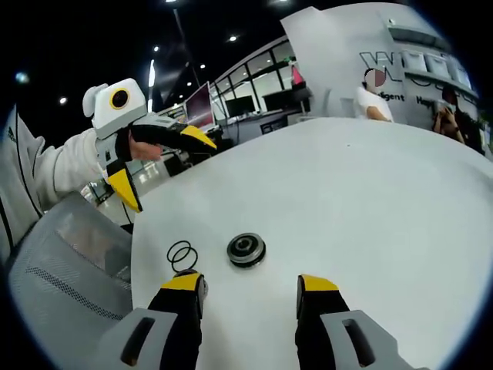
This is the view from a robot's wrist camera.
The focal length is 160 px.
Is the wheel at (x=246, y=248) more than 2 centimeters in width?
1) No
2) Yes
2

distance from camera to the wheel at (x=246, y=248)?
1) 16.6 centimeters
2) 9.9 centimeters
1

